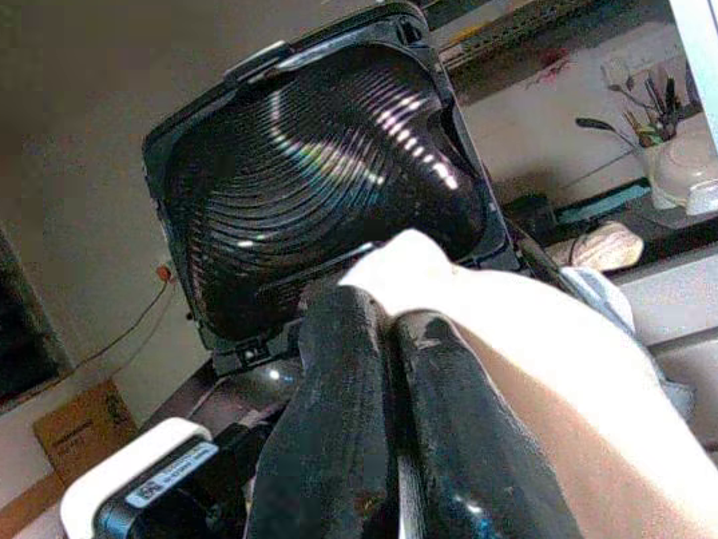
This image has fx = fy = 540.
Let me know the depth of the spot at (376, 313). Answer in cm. 8.9
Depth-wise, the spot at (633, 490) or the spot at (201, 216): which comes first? spot at (633, 490)
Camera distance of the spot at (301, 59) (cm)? 73.1
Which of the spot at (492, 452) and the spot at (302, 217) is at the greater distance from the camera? spot at (302, 217)
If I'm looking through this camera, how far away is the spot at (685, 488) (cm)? 9.1
